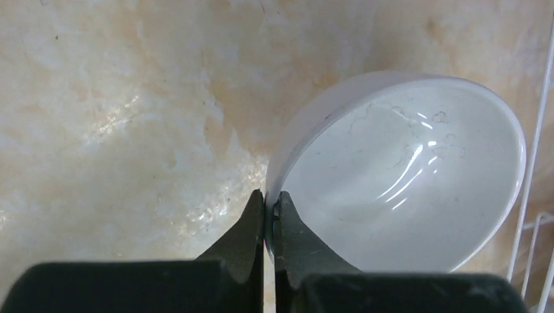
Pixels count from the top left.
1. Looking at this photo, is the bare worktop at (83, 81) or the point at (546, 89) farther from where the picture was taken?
point at (546, 89)
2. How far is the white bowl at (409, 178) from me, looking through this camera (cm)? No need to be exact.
19
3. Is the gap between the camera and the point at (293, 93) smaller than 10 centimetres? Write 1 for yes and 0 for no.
0
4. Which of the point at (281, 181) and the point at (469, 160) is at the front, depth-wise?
point at (281, 181)
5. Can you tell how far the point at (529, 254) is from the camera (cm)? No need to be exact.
31
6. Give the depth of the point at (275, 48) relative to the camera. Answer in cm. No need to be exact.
19
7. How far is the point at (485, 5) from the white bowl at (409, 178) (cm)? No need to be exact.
12
